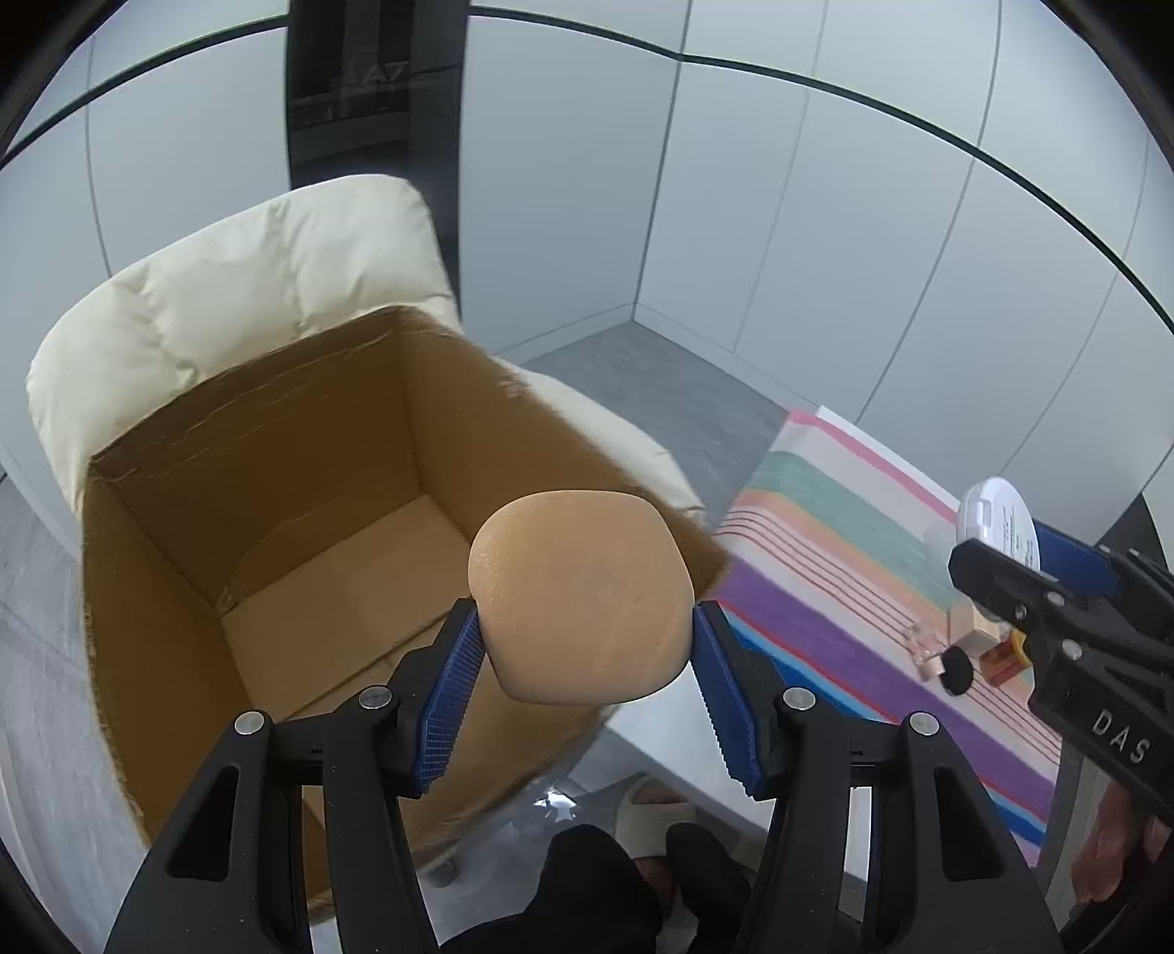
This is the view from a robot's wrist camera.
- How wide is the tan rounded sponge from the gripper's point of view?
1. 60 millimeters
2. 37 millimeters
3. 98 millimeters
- 1
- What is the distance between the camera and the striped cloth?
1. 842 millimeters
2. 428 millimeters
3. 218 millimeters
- 2
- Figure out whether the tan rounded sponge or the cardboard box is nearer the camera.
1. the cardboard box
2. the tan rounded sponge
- 2
